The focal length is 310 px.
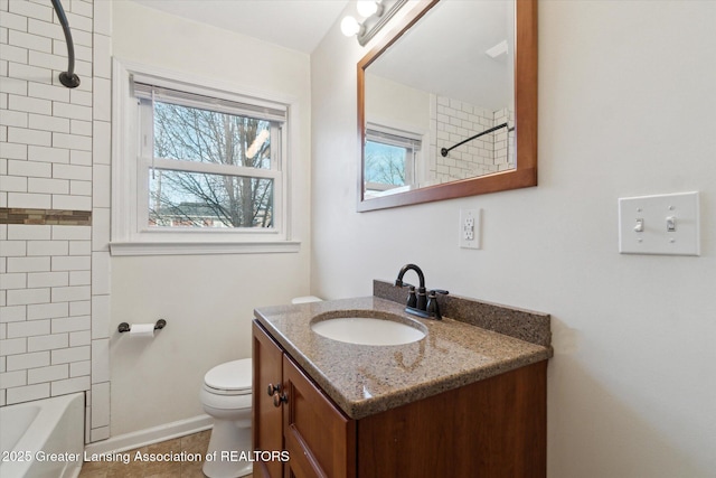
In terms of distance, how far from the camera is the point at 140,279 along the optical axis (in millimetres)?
1720

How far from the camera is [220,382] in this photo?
1516 mm

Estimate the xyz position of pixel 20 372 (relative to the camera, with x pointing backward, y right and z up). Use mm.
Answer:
(-1495, -1611, -636)

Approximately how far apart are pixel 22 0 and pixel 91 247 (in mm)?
1210

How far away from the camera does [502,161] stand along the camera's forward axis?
2.93 ft

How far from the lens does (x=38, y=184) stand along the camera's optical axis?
1508 millimetres

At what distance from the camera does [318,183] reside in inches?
81.7

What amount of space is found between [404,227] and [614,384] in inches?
31.5

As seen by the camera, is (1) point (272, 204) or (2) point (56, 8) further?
(1) point (272, 204)

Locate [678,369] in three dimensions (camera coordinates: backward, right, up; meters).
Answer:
(-0.58, 0.59, -0.24)

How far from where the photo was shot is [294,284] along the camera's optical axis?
2.16 meters

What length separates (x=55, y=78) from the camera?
1537 millimetres

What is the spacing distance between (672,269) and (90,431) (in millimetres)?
2394

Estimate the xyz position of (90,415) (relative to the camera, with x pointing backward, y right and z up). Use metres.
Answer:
(-1.60, -1.37, -0.91)

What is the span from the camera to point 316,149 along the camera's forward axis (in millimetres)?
2105

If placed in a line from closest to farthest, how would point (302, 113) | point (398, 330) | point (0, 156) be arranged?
1. point (398, 330)
2. point (0, 156)
3. point (302, 113)

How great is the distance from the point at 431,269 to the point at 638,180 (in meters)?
0.64

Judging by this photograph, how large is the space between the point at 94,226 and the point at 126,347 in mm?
666

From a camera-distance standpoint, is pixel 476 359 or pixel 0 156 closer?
pixel 476 359

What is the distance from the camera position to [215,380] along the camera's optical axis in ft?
5.04

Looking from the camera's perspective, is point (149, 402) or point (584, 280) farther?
point (149, 402)

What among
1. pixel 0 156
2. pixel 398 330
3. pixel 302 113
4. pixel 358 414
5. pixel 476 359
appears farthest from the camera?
pixel 302 113

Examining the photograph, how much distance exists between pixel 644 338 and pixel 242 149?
2131 mm
